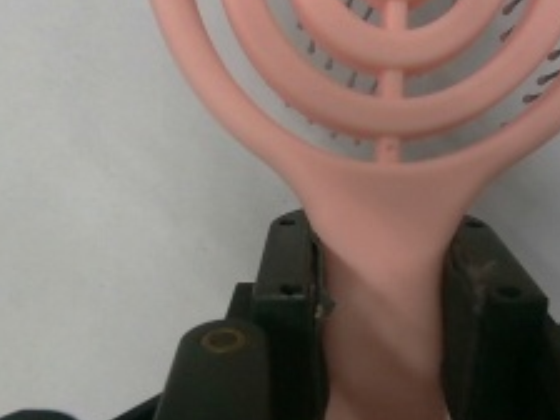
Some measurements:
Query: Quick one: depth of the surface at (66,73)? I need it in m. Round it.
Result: 0.15 m
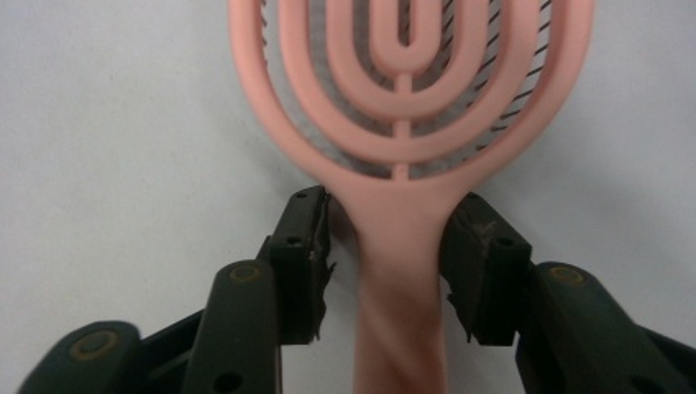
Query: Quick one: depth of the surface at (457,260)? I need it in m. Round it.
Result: 0.08 m
